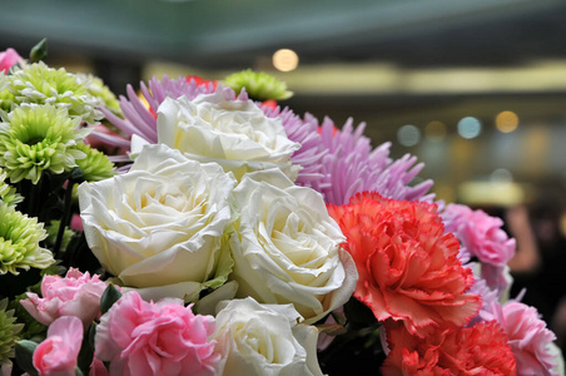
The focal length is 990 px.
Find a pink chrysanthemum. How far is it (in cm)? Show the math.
Pixel: (365, 167)
Opposite edges: (306, 120), (431, 196)
Apparent span = √((431 − 306)² + (196 − 120)²) = 146 px
True span ≈ 7.9 cm
Depth = focal length × true span ÷ apparent span = 990 × 7.9 ÷ 146 = 53.6 cm
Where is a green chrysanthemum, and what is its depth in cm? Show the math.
Pixel: (54, 90)
Opposite edges: (9, 75), (102, 114)
Apparent span = √((102 − 9)² + (114 − 75)²) = 101 px
True span ≈ 4.8 cm
Depth = focal length × true span ÷ apparent span = 990 × 4.8 ÷ 101 = 47.0 cm
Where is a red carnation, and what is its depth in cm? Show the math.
Pixel: (406, 262)
Opposite edges: (351, 199), (461, 325)
Apparent span = √((461 − 351)² + (325 − 199)²) = 167 px
True span ≈ 7.5 cm
Depth = focal length × true span ÷ apparent span = 990 × 7.5 ÷ 167 = 44.5 cm
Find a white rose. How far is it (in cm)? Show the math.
Pixel: (226, 134)
Opposite edges: (158, 114), (297, 149)
Apparent span = √((297 − 158)² + (149 − 114)²) = 143 px
True span ≈ 6.6 cm
Depth = focal length × true span ÷ apparent span = 990 × 6.6 ÷ 143 = 45.7 cm
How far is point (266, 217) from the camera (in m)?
0.43
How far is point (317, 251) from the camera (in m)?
0.43
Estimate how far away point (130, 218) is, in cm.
40.4
